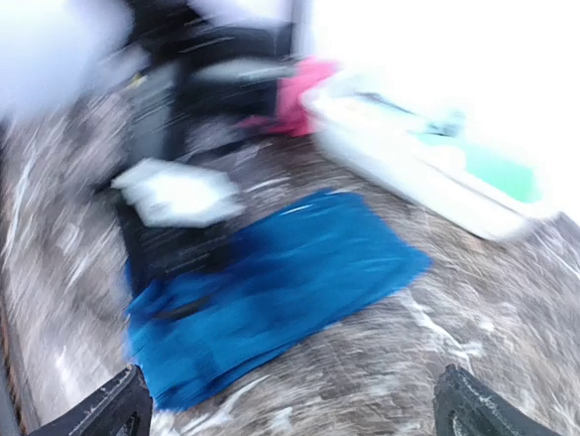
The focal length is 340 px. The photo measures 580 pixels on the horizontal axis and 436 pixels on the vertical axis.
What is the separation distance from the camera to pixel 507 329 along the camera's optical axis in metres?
0.285

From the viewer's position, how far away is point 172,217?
166mm

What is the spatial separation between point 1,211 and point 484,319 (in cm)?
56.5

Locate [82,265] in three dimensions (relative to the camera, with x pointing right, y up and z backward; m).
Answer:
(-0.201, -0.046, -0.286)

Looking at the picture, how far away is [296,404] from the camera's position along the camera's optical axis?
0.739ft

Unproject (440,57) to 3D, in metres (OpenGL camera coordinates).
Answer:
(0.285, 0.304, -0.552)

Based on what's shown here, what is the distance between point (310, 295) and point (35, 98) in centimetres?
65.3

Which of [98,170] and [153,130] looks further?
[98,170]

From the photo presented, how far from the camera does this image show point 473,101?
53.4 centimetres

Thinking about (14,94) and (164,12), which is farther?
(14,94)

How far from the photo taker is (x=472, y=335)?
0.279 meters

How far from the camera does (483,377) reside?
0.808 feet

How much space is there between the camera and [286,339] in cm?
25.7

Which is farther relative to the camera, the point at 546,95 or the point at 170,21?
the point at 546,95

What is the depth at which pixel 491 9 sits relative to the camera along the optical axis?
43.3 centimetres

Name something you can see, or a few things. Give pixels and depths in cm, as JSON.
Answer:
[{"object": "blue towel", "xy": [281, 286], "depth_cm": 29.3}]

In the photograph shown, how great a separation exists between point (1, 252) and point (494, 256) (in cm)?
56.6

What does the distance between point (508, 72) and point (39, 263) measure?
0.714m
